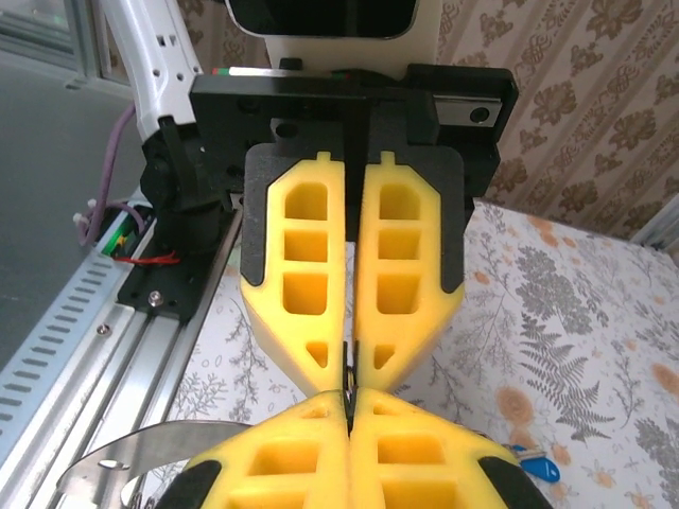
Query: Fingertips to the blue tag: how far? Tell me briefly.
Result: The blue tag lies roughly 37 cm from the fingertips.
